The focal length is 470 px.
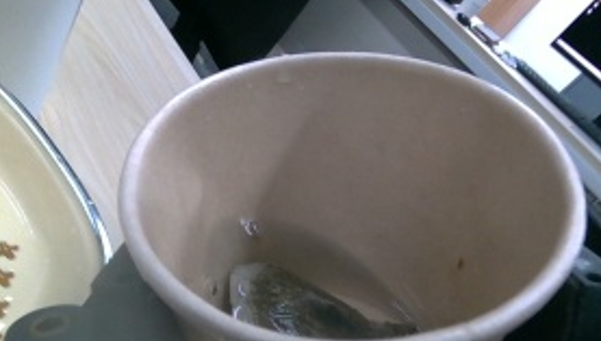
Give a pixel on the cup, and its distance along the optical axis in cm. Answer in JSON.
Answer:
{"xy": [346, 211], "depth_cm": 13.1}

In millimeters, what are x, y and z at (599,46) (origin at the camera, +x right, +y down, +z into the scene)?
(1038, -427, 1668)

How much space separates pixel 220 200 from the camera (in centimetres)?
10.7

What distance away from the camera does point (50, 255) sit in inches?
6.33

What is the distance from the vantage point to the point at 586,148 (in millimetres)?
1245

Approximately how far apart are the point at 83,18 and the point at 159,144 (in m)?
0.48

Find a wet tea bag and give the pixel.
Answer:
(302, 305)

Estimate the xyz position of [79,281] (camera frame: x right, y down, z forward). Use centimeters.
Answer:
(-7.1, 3.5, 14.7)

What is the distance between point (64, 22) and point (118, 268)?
21.5cm

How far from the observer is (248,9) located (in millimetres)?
1419

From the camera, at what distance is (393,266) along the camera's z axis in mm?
134

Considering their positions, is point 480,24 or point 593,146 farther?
point 480,24

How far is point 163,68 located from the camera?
0.51m

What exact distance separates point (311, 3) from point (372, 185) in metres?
1.82

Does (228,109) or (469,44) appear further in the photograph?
(469,44)

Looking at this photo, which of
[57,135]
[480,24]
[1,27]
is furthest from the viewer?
[480,24]

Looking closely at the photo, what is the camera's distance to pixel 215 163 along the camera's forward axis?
0.10 meters

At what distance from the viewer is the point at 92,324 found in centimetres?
6.5

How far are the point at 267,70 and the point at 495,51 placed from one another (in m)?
1.56
